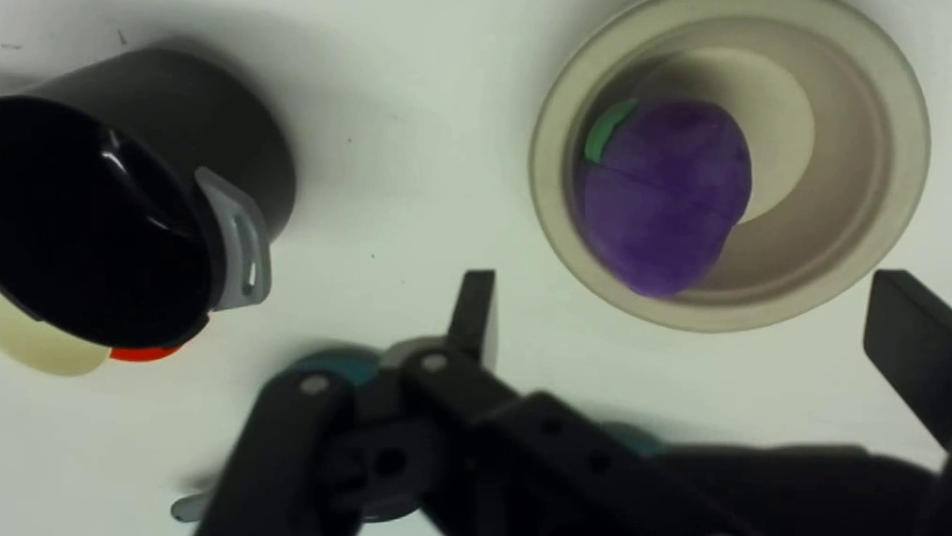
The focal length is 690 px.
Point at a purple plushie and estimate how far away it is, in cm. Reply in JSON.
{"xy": [666, 191], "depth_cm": 25.5}
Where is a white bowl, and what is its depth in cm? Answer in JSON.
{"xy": [750, 44], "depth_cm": 28.1}
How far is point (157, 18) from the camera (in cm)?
31.3
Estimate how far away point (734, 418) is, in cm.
39.8
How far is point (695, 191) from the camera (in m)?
0.253
